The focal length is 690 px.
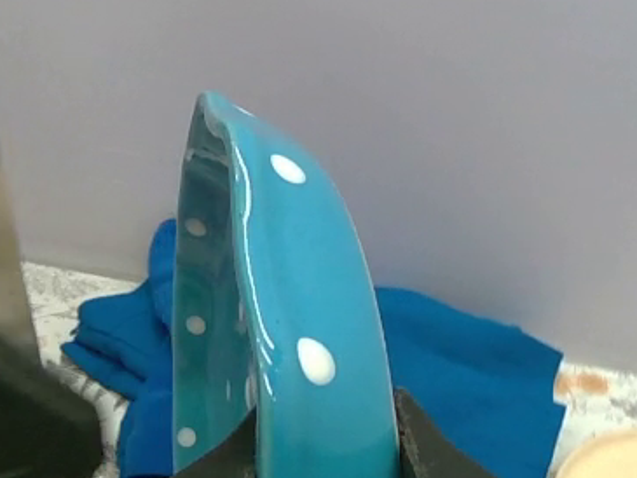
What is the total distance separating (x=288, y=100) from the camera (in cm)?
59.1

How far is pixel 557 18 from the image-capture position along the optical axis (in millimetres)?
519

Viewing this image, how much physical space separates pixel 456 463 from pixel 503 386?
46.3 cm

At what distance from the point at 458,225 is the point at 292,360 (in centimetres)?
52.4

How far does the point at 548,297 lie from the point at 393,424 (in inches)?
21.64

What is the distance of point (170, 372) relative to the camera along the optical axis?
47.7cm

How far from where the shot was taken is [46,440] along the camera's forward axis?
12.2 cm

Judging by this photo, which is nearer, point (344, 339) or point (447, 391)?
point (344, 339)

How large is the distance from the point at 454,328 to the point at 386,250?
0.103m

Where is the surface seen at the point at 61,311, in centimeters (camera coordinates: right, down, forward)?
(-22.9, 6.5, 61.5)

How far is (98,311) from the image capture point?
0.557 metres

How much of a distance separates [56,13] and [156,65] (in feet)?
0.294

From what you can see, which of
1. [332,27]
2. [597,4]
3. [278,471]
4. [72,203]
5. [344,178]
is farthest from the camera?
[72,203]

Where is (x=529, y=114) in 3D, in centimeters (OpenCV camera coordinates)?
(16.8, -9.8, 55.3)

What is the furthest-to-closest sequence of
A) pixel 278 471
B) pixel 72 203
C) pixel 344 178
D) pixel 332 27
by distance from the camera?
pixel 72 203 → pixel 344 178 → pixel 332 27 → pixel 278 471

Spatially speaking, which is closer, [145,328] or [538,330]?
[145,328]

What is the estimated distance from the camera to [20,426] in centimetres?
12.1

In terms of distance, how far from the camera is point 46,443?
0.122 meters

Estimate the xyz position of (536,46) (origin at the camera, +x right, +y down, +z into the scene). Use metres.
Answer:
(0.165, -0.145, 0.531)

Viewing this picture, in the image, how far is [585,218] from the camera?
579mm

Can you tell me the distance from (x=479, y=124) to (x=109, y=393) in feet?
1.193

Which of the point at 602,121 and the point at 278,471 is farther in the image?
the point at 602,121

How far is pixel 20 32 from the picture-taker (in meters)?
0.608
